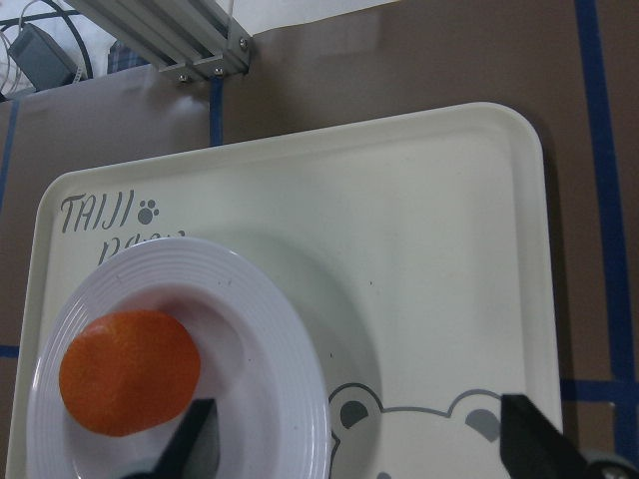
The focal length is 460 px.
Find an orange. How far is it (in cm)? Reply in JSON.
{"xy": [130, 369], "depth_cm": 24.8}
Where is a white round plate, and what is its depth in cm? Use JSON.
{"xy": [263, 378], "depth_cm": 28.4}
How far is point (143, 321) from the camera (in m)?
0.27
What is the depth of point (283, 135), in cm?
31.3
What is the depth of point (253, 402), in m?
0.29
